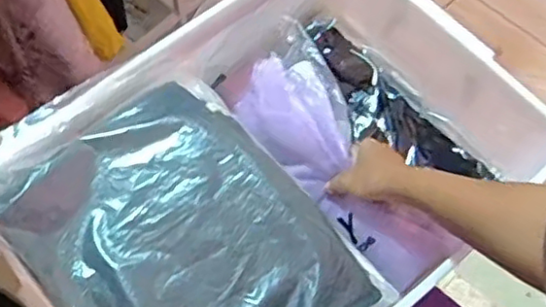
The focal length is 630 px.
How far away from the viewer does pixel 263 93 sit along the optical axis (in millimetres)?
775

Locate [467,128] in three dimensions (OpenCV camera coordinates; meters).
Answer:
(0.226, -0.027, 0.774)

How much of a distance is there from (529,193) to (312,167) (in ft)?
0.883

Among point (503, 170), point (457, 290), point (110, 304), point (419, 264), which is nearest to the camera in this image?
point (110, 304)

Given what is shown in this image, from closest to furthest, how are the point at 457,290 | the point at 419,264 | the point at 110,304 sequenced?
the point at 110,304 < the point at 419,264 < the point at 457,290

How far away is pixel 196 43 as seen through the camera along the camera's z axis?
0.761 meters

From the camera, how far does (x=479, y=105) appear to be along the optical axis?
2.454 ft

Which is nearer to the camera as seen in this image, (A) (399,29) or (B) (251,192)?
(B) (251,192)

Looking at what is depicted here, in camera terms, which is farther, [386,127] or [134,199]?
[386,127]

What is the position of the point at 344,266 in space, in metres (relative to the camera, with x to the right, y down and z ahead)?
(0.069, 0.112, 0.620)

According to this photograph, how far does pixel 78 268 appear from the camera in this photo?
0.602 meters

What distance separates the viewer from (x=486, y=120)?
0.752 meters

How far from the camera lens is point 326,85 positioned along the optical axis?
75.5 centimetres

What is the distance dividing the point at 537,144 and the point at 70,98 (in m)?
0.501

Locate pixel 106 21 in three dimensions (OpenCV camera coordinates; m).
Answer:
(-0.314, -0.245, 1.180)

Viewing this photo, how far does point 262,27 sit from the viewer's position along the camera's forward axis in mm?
817

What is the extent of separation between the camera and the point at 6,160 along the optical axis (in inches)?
24.31

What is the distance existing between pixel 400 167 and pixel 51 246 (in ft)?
1.147

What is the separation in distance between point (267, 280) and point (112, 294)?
0.154 meters

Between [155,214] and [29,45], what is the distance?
54.2cm

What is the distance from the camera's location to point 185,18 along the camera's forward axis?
1.534 metres

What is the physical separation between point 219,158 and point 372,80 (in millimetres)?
278

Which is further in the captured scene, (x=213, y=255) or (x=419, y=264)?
(x=419, y=264)
